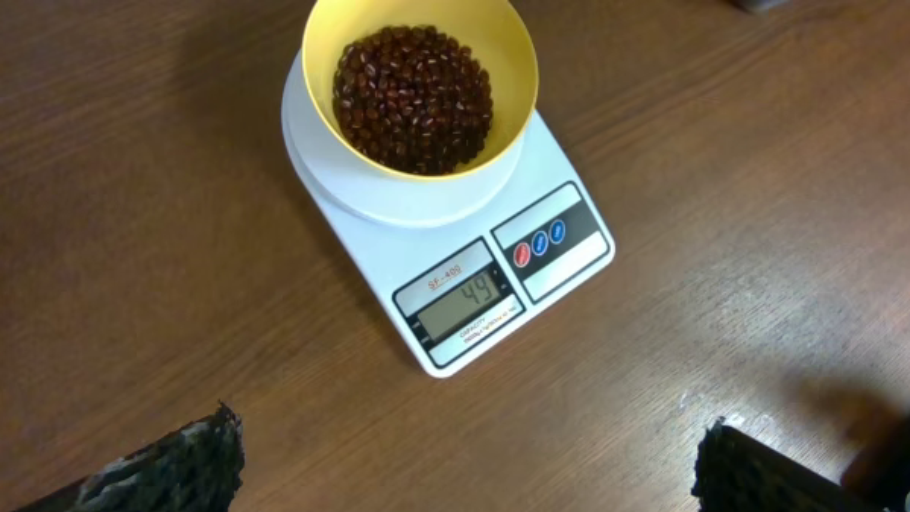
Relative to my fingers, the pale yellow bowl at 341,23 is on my left.
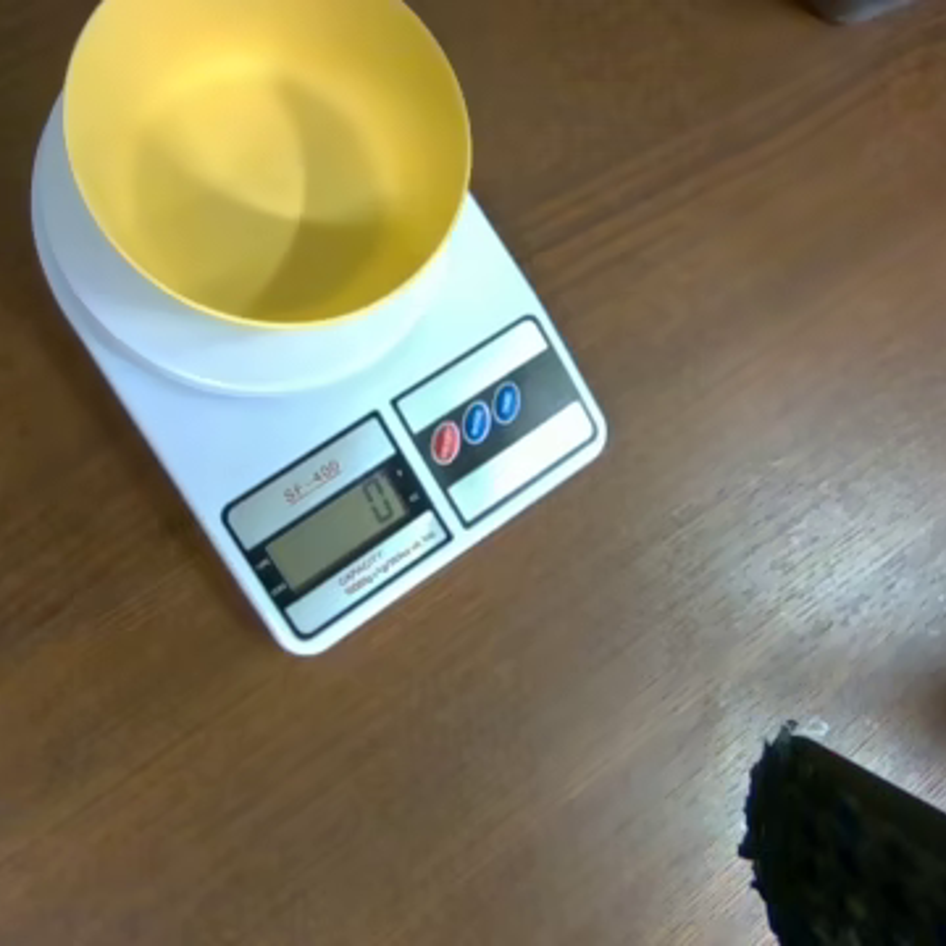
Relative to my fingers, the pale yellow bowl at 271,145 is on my left.
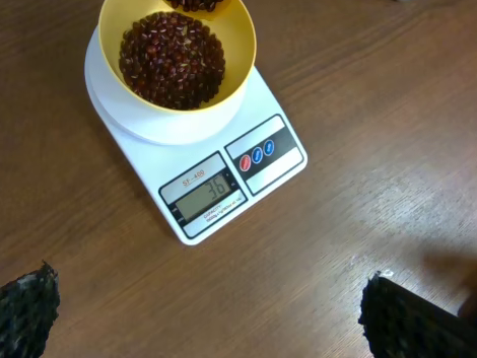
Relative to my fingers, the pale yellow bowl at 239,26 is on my right.
